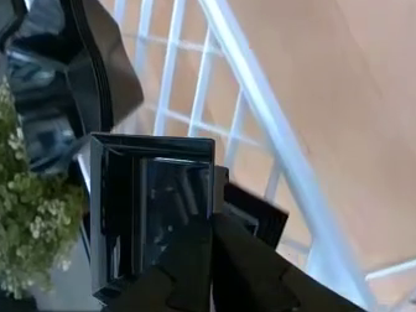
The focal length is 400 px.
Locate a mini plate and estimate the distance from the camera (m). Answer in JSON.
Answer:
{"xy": [143, 221], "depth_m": 0.124}

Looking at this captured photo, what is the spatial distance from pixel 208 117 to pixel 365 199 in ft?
0.514

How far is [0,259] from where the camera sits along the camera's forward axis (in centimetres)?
32.1

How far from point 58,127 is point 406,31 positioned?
0.225 metres

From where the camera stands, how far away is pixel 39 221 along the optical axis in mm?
325

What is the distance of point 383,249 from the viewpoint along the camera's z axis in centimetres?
28.8

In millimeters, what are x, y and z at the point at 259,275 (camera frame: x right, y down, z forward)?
(9, 21, 73)

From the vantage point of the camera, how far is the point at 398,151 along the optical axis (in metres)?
0.278

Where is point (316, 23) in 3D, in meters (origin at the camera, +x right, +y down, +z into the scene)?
(0.080, -0.099, 0.309)

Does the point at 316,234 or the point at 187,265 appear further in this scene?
the point at 316,234

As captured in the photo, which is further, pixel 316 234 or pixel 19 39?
pixel 19 39

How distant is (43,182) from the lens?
324mm

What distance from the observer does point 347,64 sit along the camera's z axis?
0.296 metres

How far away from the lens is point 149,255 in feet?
0.405

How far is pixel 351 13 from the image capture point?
0.959ft

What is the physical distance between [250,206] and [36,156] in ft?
0.448

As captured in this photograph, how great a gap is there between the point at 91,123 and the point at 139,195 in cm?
7.9

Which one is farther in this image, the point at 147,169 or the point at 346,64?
the point at 346,64
